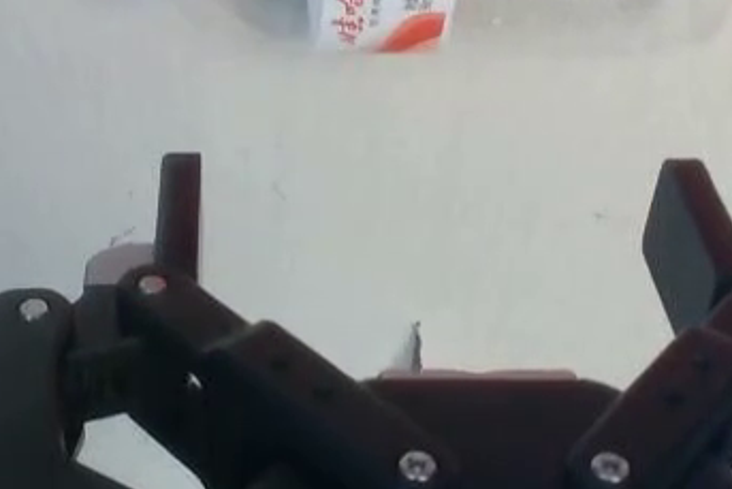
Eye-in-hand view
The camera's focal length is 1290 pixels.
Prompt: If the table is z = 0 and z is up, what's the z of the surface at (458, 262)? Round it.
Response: Its height is 0 centimeters.

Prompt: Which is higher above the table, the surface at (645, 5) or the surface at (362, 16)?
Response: The surface at (362, 16) is higher.

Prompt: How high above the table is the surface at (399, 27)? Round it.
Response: Its height is 6 centimeters.

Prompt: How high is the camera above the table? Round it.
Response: The camera is at 50 centimeters.

